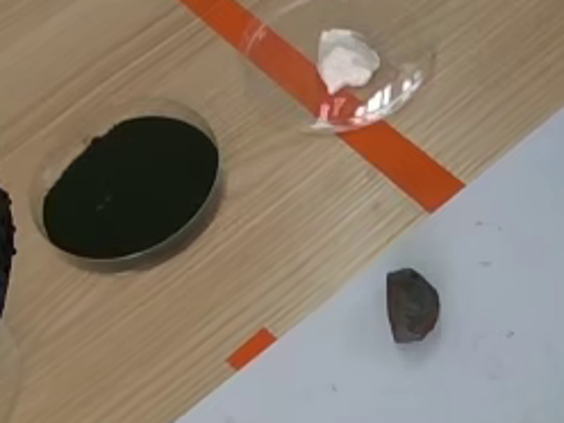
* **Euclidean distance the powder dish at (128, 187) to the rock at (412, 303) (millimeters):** 147
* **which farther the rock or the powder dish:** powder dish
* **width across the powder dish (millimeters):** 91
